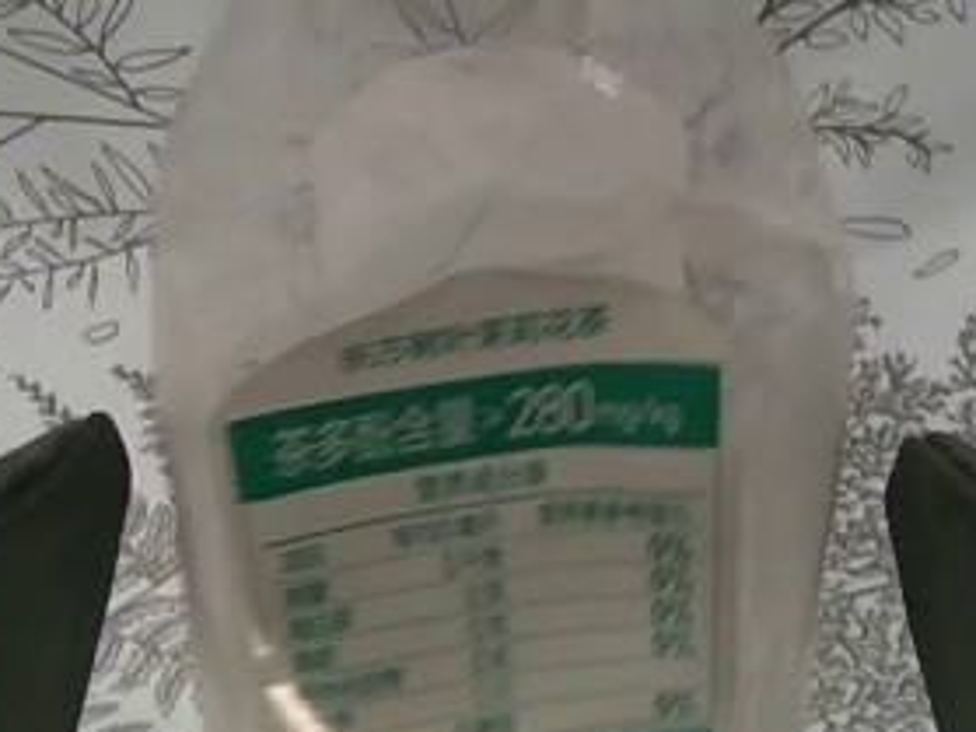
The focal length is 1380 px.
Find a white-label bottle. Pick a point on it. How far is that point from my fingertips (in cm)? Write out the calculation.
Where the fingertips would meet: pixel (501, 452), depth ≈ 14.9 cm
White-label bottle: pixel (481, 600), depth ≈ 11.6 cm
Forward = object depth - fingertip depth = 11.6 - 14.9 = -3.3 cm
Right of the fingertips ≈ -0.1 cm
Down from the fingertips ≈ 0.8 cm
Distance = √(forward² + right² + down²) = √((-3.3)² + (-0.1)² + 0.8²) = 3.4 cm
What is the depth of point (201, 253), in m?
0.164
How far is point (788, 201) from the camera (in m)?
0.162
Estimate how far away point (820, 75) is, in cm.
15.5
